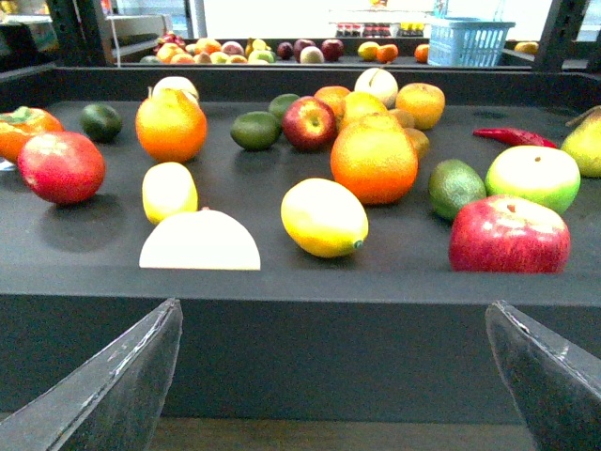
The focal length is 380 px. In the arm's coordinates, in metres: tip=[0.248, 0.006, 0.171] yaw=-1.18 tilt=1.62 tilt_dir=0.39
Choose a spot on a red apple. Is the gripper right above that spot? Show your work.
Red apple: at (508, 236)
Going straight down, the gripper lands: below the image
Offset right in the image ≈ 0.132 m
Offset up in the image ≈ 0.144 m
Image right, in the arm's axes = (cos(yaw), sin(yaw)) = (cos(-1.18), sin(-1.18)) = (0.381, -0.925)
Image up, in the arm's axes = (-sin(yaw), cos(yaw)) = (0.925, 0.381)
Move = offset right · image right + offset up · image up = 0.132 · (0.381, -0.925) + 0.144 · (0.925, 0.381) = (0.183, -0.067) m
Goal = tip + move = (0.248, 0.006) + (0.183, -0.067) = (0.431, -0.061) m
Distance to move = √(0.183² + (-0.067)²) = 0.195 m
Lined up (within 0.02 m)? 0.195 ≥ 0.02, so no
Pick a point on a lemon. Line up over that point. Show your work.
Lemon: at (324, 216)
Going straight down, the gripper lands: below the image
Offset right in the image ≈ 0.009 m
Offset up in the image ≈ 0.200 m
Image right, in the arm's axes = (cos(yaw), sin(yaw)) = (cos(-1.18), sin(-1.18)) = (0.381, -0.925)
Image up, in the arm's axes = (-sin(yaw), cos(yaw)) = (0.925, 0.381)
Move = offset right · image right + offset up · image up = 0.009 · (0.381, -0.925) + 0.200 · (0.925, 0.381) = (0.188, 0.068) m
Goal = tip + move = (0.248, 0.006) + (0.188, 0.068) = (0.436, 0.074) m
Distance to move = √(0.188² + 0.068²) = 0.200 m
Lined up before the move (within 0.02 m)? 0.200 ≥ 0.02, so no
